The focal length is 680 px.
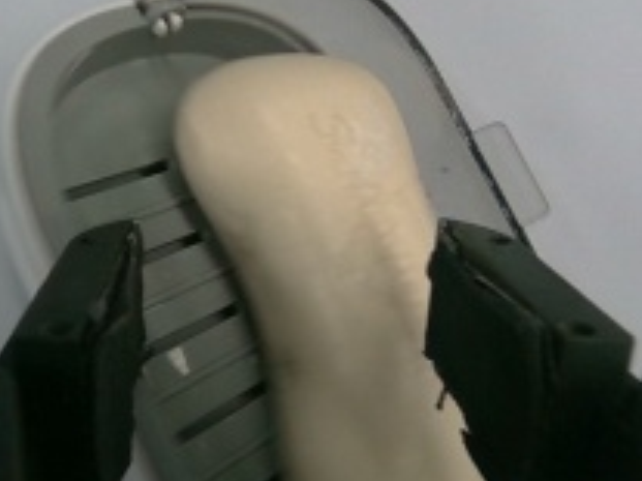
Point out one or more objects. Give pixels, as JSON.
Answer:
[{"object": "white slotted soap dish", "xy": [72, 128]}]

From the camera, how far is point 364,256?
12.4 centimetres

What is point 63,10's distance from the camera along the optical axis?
171 mm

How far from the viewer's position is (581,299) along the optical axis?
8.2 centimetres

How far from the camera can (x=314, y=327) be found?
0.12 metres

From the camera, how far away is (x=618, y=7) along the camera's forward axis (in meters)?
0.22

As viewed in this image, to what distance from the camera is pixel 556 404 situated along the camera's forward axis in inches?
2.94

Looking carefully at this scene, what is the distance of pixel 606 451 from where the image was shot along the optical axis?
7.6 centimetres

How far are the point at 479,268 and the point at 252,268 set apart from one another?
4.9 centimetres

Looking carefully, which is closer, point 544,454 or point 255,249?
point 544,454

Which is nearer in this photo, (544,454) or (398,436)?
(544,454)

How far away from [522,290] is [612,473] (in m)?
0.02

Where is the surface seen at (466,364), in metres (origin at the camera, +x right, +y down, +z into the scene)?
(0.018, 0.016, 0.091)

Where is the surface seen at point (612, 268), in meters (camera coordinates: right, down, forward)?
(0.081, 0.008, 0.201)

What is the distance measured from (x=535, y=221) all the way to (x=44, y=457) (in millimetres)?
159

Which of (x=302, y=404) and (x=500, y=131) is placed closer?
(x=302, y=404)

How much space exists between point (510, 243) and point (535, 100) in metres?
0.12

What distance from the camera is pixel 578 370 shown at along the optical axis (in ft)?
0.24
